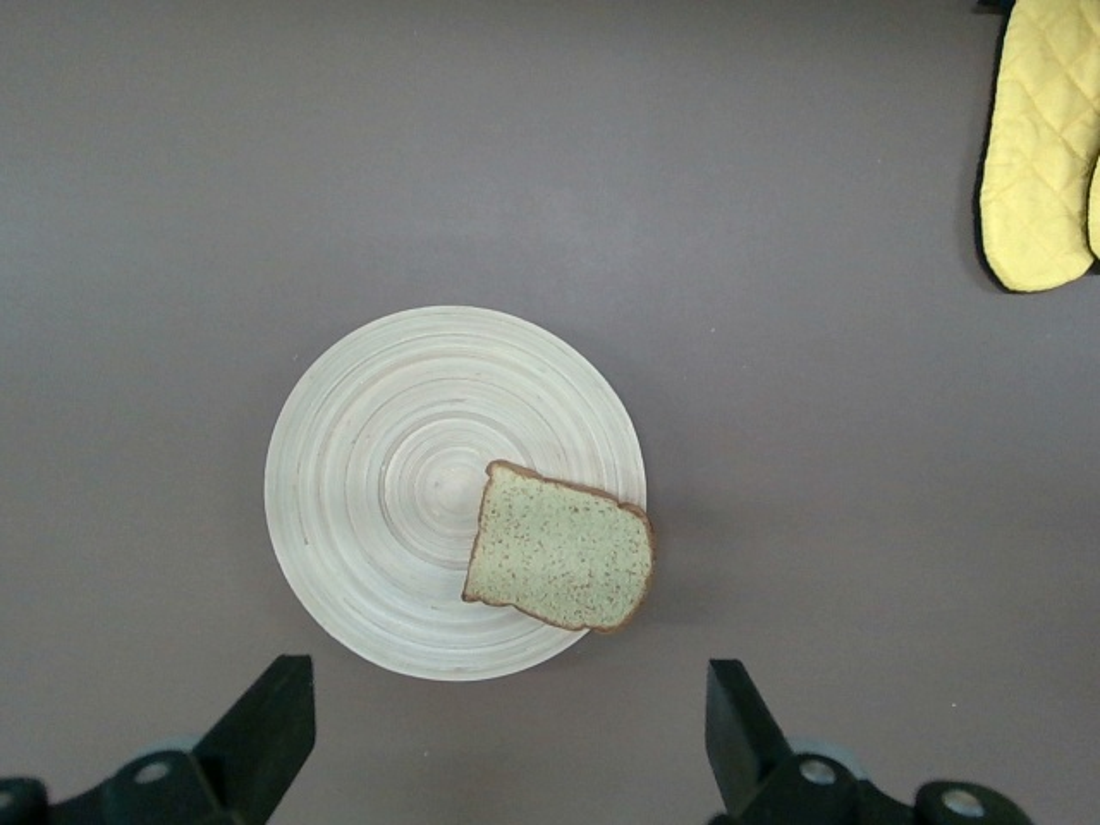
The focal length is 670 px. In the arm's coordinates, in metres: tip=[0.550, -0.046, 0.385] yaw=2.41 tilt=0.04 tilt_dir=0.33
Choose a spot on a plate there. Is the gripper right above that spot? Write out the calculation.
Plate there: pixel (396, 499)
Spot straight below the gripper: (552, 440)
Offset right in the image ≈ -0.130 m
Offset up in the image ≈ -0.048 m
Image right, in the arm's axes = (cos(yaw), sin(yaw)) = (cos(2.41), sin(2.41)) = (-0.744, 0.668)
Image up, in the arm's axes = (-sin(yaw), cos(yaw)) = (-0.668, -0.744)
Move = offset right × image right + offset up × image up = -0.130 × (-0.744, 0.668) + (-0.048) × (-0.668, -0.744) = (0.129, -0.051) m
New position = tip + move = (0.550, -0.046) + (0.129, -0.051) = (0.679, -0.097) m
Distance to move = √(0.129² + (-0.051)²) = 0.139 m
Lined up (within 0.02 m)? 0.139 ≥ 0.02, so no
